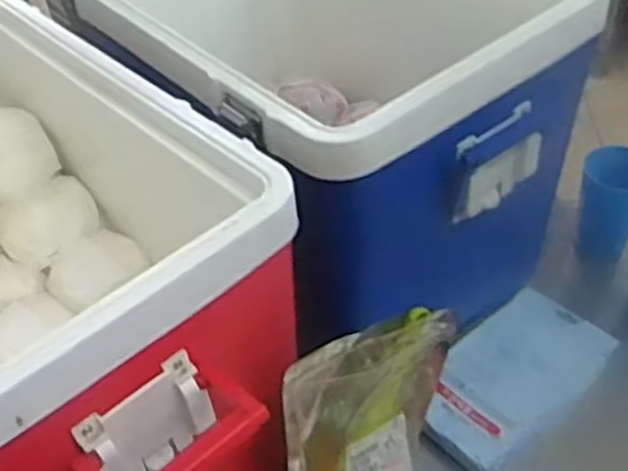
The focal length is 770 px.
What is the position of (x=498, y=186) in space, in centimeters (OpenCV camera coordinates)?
(15.1, -4.0, 64.9)

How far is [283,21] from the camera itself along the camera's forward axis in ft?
3.30

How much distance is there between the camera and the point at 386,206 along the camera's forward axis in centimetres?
58.7

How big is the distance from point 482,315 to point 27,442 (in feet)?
1.70

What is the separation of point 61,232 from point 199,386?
0.29 m

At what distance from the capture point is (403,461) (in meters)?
0.61

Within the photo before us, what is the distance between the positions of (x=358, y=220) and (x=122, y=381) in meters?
0.23

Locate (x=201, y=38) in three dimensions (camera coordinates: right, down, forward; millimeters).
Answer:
(-144, -251, 991)

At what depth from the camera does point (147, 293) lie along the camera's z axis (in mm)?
447

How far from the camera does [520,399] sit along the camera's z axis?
75.8cm

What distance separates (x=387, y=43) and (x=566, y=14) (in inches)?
14.49

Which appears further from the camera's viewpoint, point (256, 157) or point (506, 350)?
point (506, 350)

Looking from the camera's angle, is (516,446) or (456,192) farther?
(516,446)

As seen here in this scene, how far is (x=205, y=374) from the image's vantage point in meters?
0.46

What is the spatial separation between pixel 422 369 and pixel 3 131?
0.43 meters

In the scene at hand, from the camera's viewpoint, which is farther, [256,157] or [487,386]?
[487,386]

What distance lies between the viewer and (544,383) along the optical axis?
0.76 metres

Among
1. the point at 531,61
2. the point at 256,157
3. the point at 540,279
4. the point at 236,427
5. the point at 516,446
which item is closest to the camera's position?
the point at 236,427

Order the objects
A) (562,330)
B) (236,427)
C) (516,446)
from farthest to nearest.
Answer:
(562,330) → (516,446) → (236,427)

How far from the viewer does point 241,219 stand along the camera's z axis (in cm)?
46.7

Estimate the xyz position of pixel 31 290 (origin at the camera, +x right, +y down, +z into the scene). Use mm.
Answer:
(-253, 50, 673)

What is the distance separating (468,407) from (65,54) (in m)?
0.48

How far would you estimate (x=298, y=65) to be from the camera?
1.04m
